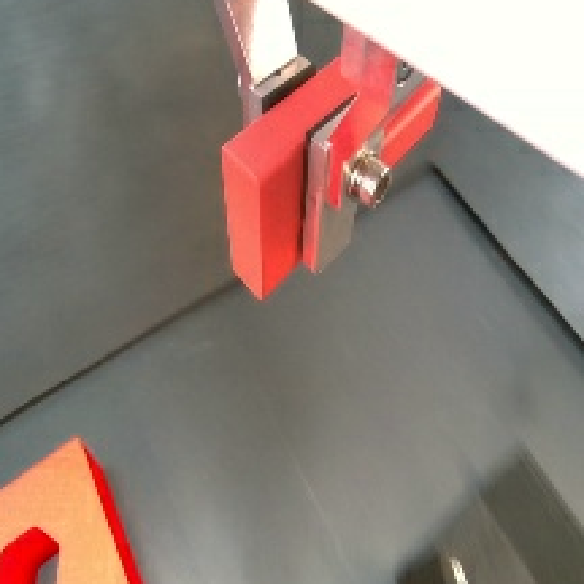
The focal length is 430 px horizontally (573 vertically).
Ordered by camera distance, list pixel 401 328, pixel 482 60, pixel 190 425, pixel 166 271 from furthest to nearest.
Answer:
pixel 401 328 > pixel 166 271 > pixel 190 425 > pixel 482 60

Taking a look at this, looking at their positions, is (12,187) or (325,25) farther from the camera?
(325,25)

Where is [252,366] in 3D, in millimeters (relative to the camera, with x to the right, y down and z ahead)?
(-31, 45, 336)

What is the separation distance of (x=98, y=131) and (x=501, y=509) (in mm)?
346

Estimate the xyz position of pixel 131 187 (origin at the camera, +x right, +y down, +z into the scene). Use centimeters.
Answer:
(-12.1, -5.8, 31.3)

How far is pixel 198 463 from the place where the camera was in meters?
0.300

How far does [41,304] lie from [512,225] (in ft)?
1.316

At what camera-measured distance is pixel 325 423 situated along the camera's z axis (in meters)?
0.322

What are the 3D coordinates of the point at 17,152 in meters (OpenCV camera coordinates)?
(-0.185, -0.071, 0.277)

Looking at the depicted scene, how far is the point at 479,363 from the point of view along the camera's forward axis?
35.7 cm

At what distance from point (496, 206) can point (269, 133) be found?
35.2 cm

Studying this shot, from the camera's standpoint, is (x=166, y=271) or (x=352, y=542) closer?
(x=352, y=542)

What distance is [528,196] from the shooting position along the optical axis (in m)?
0.394

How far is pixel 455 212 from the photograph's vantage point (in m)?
0.429

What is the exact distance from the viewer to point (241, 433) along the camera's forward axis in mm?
312

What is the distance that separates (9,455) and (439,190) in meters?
0.416

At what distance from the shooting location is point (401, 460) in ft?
1.032

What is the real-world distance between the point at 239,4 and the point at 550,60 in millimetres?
80

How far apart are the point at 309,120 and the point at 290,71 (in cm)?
1.6

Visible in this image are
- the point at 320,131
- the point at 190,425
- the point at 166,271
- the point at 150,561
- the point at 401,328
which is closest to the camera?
the point at 320,131

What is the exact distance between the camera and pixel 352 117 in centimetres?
11.9

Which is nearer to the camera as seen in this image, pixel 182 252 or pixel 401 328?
pixel 182 252

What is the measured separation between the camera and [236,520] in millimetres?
286
